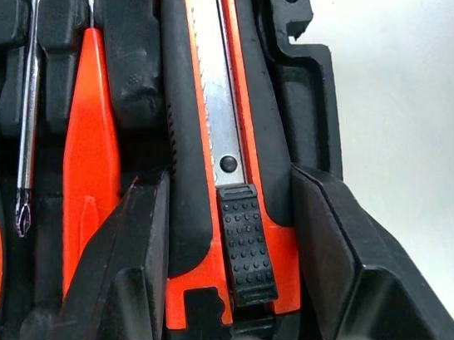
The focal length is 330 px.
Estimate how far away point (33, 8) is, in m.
0.108
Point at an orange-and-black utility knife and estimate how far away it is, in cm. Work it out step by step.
Position in the image: (234, 258)
Endpoints: (172, 151), (287, 149)
Apparent size = √((287 − 172)² + (151 − 149)²) = 115 px
True size ≈ 3.4 cm
Distance from the camera = focal length × true size ÷ apparent size = 330 × 3.4 ÷ 115 = 9.8 cm
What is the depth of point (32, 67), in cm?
10.4
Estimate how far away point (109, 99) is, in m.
0.103
